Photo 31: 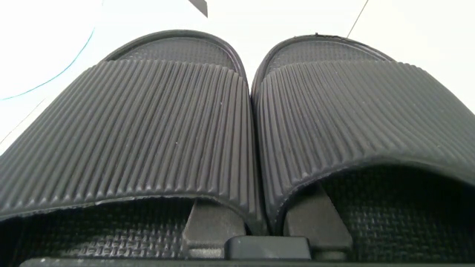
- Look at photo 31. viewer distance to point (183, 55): 158 mm
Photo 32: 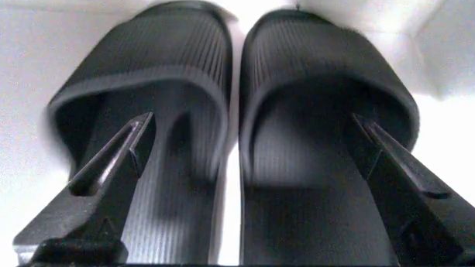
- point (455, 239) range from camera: 64 mm
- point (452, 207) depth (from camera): 74 mm
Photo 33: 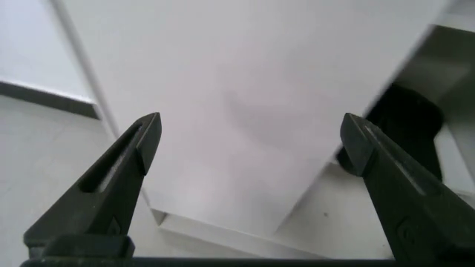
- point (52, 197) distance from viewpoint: 585 mm
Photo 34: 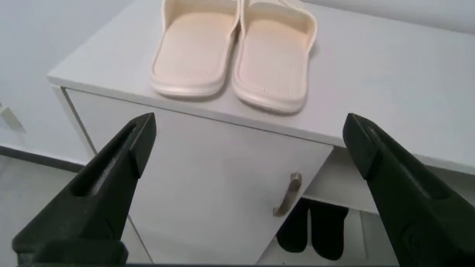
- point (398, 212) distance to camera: 86 mm
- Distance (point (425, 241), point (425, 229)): 3 mm
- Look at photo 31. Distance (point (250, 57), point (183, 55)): 144 mm
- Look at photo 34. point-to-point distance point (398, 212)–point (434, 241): 16 mm
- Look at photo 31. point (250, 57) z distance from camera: 287 mm
